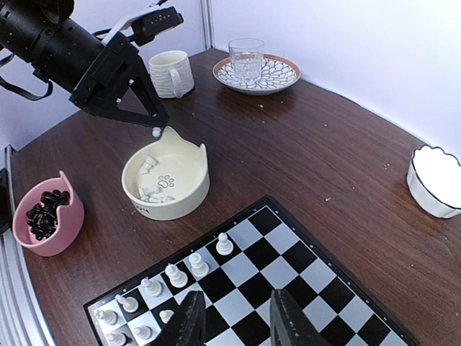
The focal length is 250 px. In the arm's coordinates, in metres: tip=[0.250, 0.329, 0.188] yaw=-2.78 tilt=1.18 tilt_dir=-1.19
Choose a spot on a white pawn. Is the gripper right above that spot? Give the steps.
White pawn: pixel (225, 246)
Going straight down, the gripper lands at: (245, 336)
Error right in the image ≈ -0.020 m
Error up in the image ≈ 0.099 m
Image right, in the arm's axes = (cos(yaw), sin(yaw)) = (cos(-2.78), sin(-2.78)) = (-0.935, -0.354)
Image up, in the arm's axes = (-sin(yaw), cos(yaw)) = (0.354, -0.935)
Move = error right × image right + error up × image up = -0.020 × (-0.935, -0.354) + 0.099 × (0.354, -0.935) = (0.054, -0.085) m
New position = tip + move = (0.250, 0.329) + (0.054, -0.085) = (0.304, 0.244) m
Distance to move = √(0.054² + (-0.085)²) = 0.101 m
Lined up (within 0.02 m)? 0.101 ≥ 0.02, so no
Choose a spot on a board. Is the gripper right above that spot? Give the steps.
Board: pixel (276, 254)
Going straight down, the gripper lands at: (245, 336)
Error right in the image ≈ 0.038 m
Error up in the image ≈ 0.094 m
Image right, in the arm's axes = (cos(yaw), sin(yaw)) = (cos(-2.78), sin(-2.78)) = (-0.935, -0.354)
Image up, in the arm's axes = (-sin(yaw), cos(yaw)) = (0.354, -0.935)
Move = error right × image right + error up × image up = 0.038 × (-0.935, -0.354) + 0.094 × (0.354, -0.935) = (-0.002, -0.101) m
New position = tip + move = (0.250, 0.329) + (-0.002, -0.101) = (0.248, 0.228) m
Distance to move = √((-0.002)² + (-0.101)²) = 0.101 m
Lined up (within 0.02 m)? 0.101 ≥ 0.02, so no
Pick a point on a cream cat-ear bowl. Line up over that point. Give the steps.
Cream cat-ear bowl: pixel (173, 180)
Going straight down, the gripper lands at: (245, 336)
Error right in the image ≈ -0.101 m
Error up in the image ≈ 0.214 m
Image right, in the arm's axes = (cos(yaw), sin(yaw)) = (cos(-2.78), sin(-2.78)) = (-0.935, -0.354)
Image up, in the arm's axes = (-sin(yaw), cos(yaw)) = (0.354, -0.935)
Move = error right × image right + error up × image up = -0.101 × (-0.935, -0.354) + 0.214 × (0.354, -0.935) = (0.170, -0.164) m
New position = tip + move = (0.250, 0.329) + (0.170, -0.164) = (0.420, 0.165) m
Distance to move = √(0.170² + (-0.164)²) = 0.236 m
Lined up already (within 0.02 m)? 0.236 ≥ 0.02, so no
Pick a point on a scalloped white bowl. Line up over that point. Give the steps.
Scalloped white bowl: pixel (434, 171)
Going straight down, the gripper lands at: (245, 336)
Error right in the image ≈ 0.354 m
Error up in the image ≈ 0.212 m
Image right, in the arm's axes = (cos(yaw), sin(yaw)) = (cos(-2.78), sin(-2.78)) = (-0.935, -0.354)
Image up, in the arm's axes = (-sin(yaw), cos(yaw)) = (0.354, -0.935)
Move = error right × image right + error up × image up = 0.354 × (-0.935, -0.354) + 0.212 × (0.354, -0.935) = (-0.256, -0.324) m
New position = tip + move = (0.250, 0.329) + (-0.256, -0.324) = (-0.006, 0.005) m
Distance to move = √((-0.256)² + (-0.324)²) = 0.413 m
Lined up already (within 0.02 m)? 0.413 ≥ 0.02, so no
